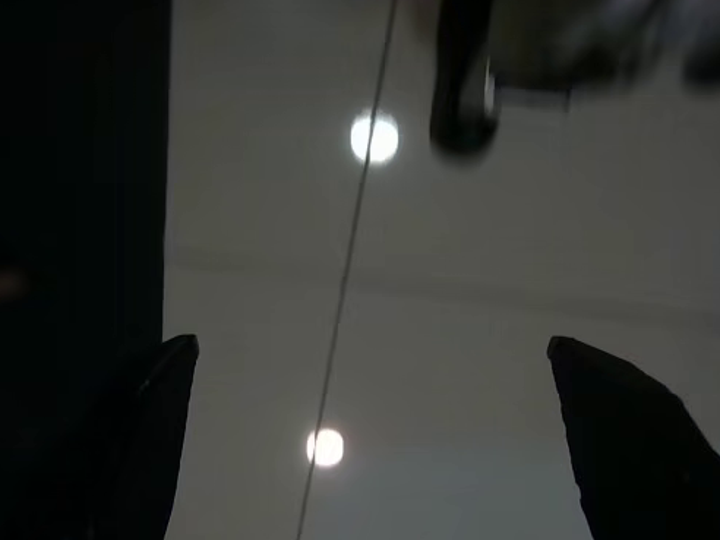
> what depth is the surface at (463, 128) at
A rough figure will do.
60 cm
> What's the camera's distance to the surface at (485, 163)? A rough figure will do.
63 cm
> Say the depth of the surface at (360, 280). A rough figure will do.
68 cm
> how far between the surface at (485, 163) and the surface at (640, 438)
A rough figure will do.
57 cm
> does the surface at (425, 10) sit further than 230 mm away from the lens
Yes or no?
Yes
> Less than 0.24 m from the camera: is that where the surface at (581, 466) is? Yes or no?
Yes
